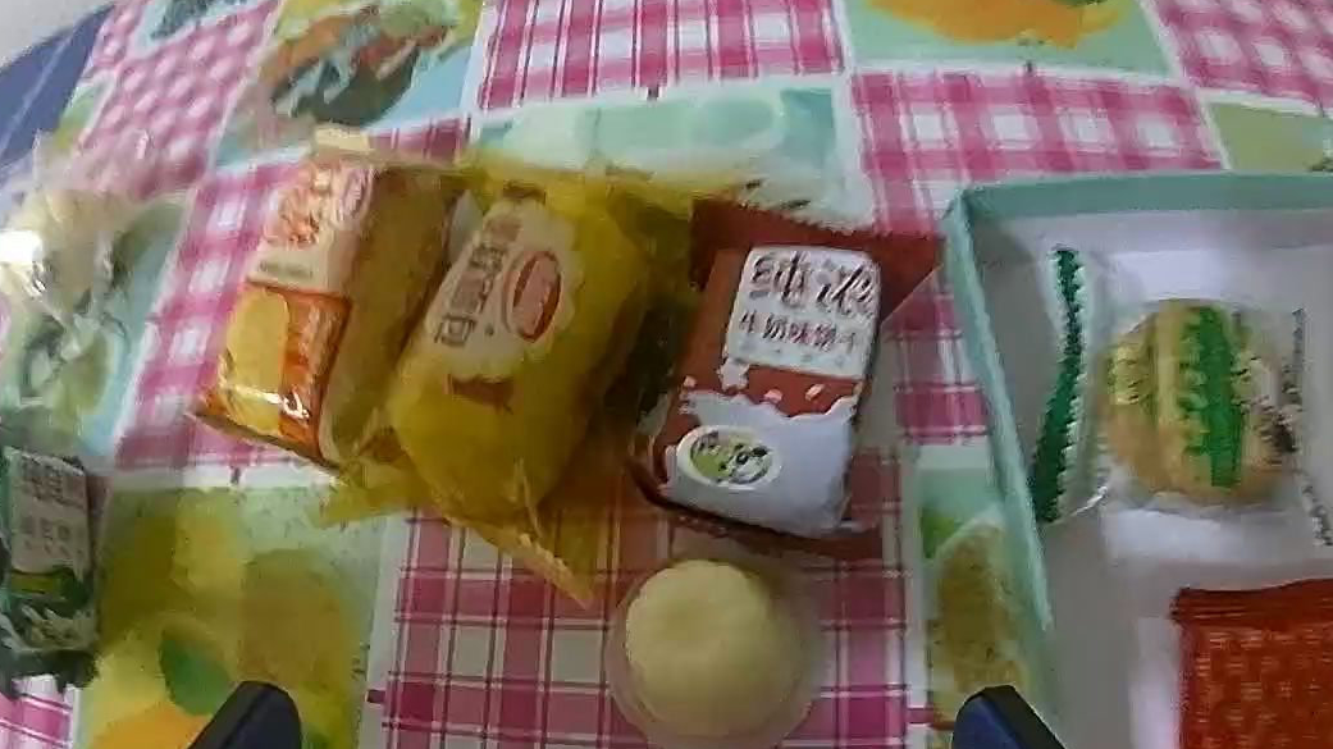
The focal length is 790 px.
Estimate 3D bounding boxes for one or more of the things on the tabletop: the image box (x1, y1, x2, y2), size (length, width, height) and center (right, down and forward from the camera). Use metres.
1. yellow wrapped bread: [324, 157, 694, 599], [0.095, 0.072, 0.047], [-0.043, -0.008, 0.181] m

